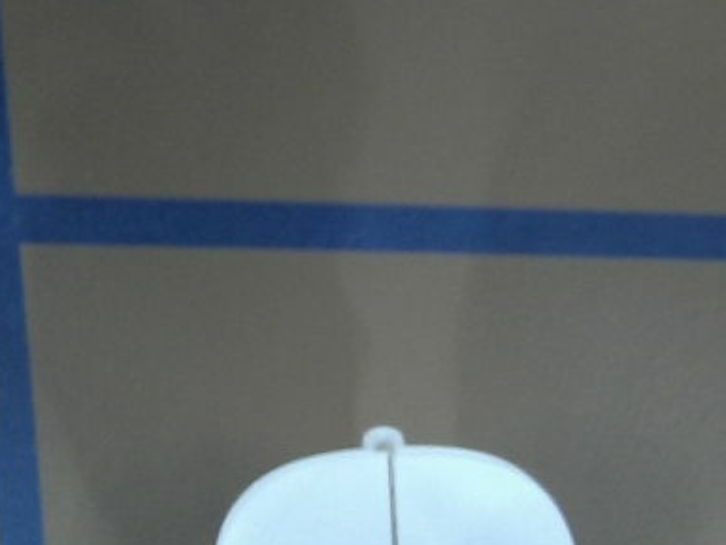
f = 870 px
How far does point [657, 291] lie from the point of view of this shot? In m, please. 0.198 metres
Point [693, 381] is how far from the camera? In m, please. 0.205 metres
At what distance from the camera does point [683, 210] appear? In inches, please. 7.6 inches
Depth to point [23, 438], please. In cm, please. 19.3 centimetres
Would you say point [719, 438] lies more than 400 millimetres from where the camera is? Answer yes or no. no
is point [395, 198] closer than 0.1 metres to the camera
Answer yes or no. no
